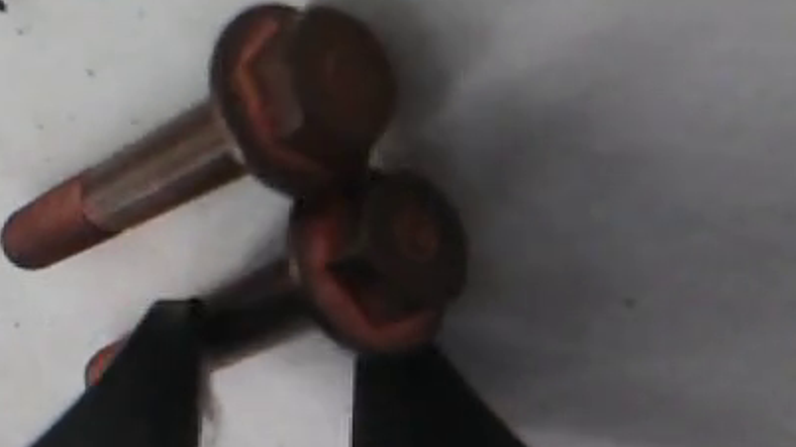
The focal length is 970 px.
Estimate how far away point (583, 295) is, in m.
0.098
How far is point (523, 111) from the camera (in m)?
0.093
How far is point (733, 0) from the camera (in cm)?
8.0
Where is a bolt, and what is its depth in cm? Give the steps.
Pixel: (373, 268)
Endpoints: (330, 192), (335, 338)
Size in the image = sqrt((335 - 330)^2 + (338 - 192)^2) = 146 px
Physical size: about 1.4 cm
Depth = focal length * physical size / size in the image = 970 * 1.4 / 146 = 9.3 cm
